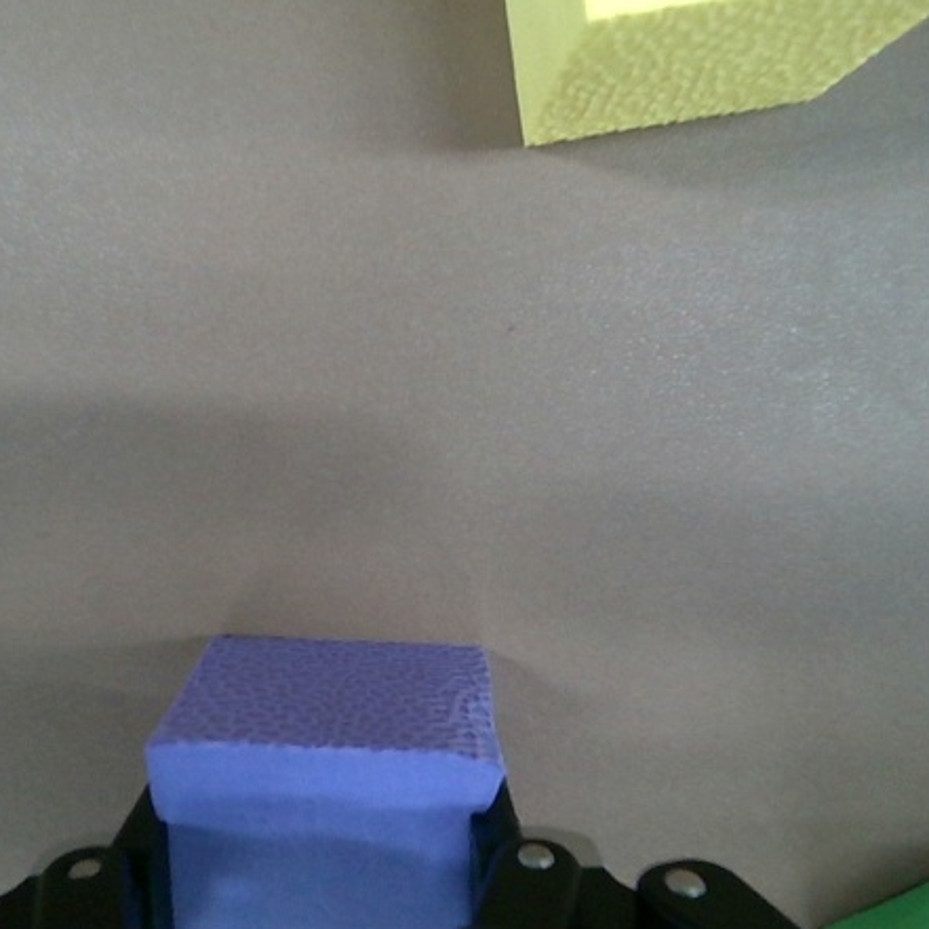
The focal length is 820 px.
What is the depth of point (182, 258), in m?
0.175
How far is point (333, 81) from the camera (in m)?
0.170
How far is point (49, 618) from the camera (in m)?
0.186
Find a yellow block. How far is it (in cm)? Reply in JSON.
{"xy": [616, 55], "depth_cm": 12.6}
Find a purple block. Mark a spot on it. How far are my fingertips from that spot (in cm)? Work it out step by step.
Where the fingertips would meet: at (330, 786), depth ≈ 16.4 cm
Purple block: at (325, 769), depth ≈ 12.7 cm
Ahead = object depth - fingertip depth = 12.7 - 16.4 = -3.7 cm
Right of the fingertips ≈ 0.2 cm
Down from the fingertips ≈ -1.6 cm
Distance = sqrt(ahead^2 + right^2 + down^2) = sqrt((-3.7)^2 + 0.2^2 + (-1.6)^2) = 4.0 cm
